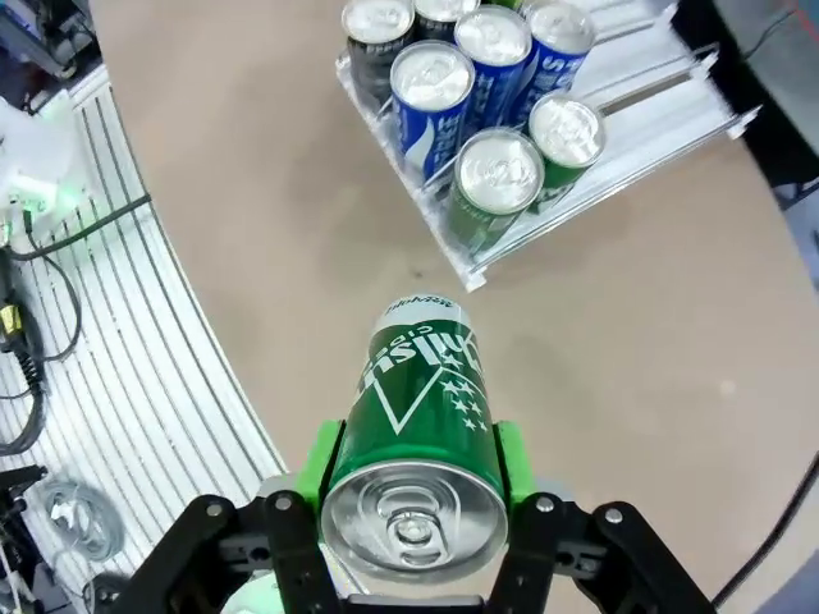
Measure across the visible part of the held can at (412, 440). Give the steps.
Real size ≈ 4.3 cm
Edges: (339, 450), (493, 430)
Size in pixels = √((493 − 339)² + (450 − 430)²) = 155 px
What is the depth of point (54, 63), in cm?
117.1
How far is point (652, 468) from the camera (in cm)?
38.5
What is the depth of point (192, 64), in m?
0.411
